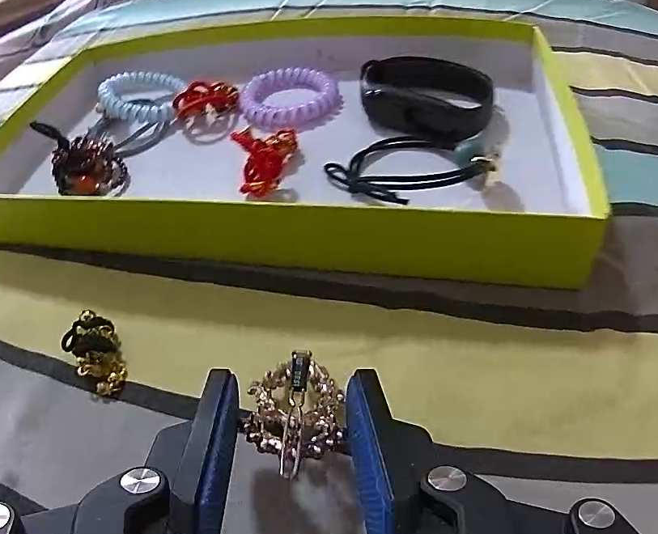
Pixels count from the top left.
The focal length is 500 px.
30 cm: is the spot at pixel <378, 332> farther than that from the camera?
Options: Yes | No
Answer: No
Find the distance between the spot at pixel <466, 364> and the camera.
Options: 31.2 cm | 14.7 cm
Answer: 14.7 cm
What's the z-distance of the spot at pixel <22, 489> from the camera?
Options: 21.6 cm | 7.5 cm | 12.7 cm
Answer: 12.7 cm
